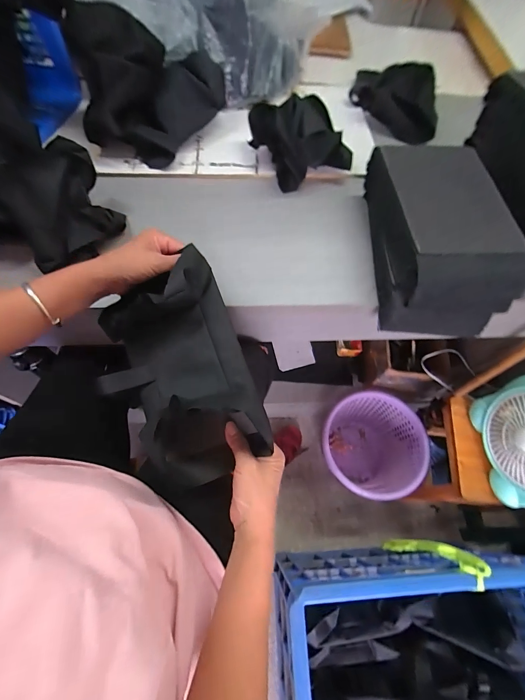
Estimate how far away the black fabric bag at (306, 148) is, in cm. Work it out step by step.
Opposite edges: (254, 104), (299, 186)
Physical size ≈ 17.0 cm
Apparent size = √((299 - 254)² + (186 - 104)²) = 94 px
Focal length ≈ 320 px
Depth = focal length · physical size / apparent size = 320 · 17.0 / 94 = 57.9 cm
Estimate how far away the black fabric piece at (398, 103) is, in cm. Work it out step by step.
Opposite edges: (349, 99), (435, 99)
Physical size ≈ 18.3 cm
Apparent size = 435 - 349 = 86 px
Depth = focal length · physical size / apparent size = 320 · 18.3 / 86 = 68.1 cm
